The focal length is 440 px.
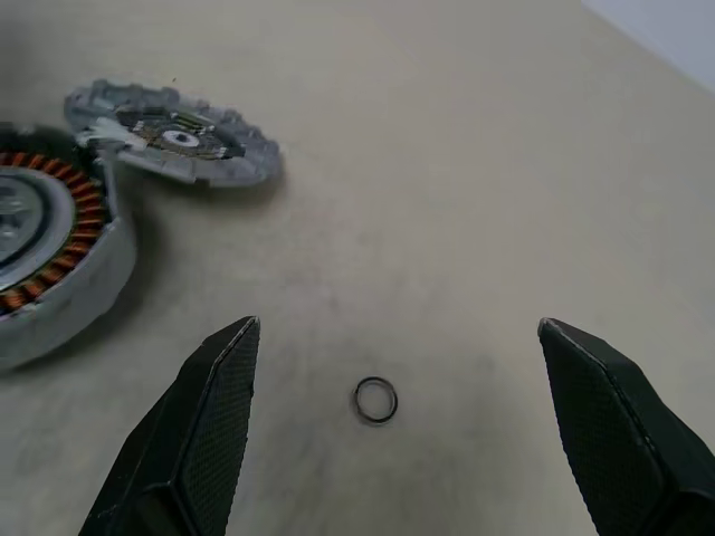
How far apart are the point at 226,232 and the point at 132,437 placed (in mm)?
115

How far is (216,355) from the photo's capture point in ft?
0.269

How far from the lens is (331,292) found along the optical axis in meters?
0.175

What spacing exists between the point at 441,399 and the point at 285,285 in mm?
72

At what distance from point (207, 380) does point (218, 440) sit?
10 millimetres

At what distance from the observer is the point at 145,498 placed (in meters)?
0.059

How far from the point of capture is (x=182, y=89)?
0.209 meters

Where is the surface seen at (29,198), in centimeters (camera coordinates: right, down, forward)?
(-10.0, -2.1, 13.5)

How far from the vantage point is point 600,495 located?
7.6 centimetres

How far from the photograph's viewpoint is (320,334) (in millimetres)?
163

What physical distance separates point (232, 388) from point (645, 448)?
6.9 centimetres

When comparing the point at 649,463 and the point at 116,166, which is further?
the point at 116,166

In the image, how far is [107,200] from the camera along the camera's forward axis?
0.465ft

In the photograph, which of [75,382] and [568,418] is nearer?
[568,418]

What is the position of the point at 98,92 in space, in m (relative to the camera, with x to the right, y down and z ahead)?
(-0.099, -0.069, 0.170)

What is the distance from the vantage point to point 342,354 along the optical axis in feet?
0.530

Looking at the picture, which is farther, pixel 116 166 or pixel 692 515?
pixel 116 166

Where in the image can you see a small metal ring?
(377, 401)
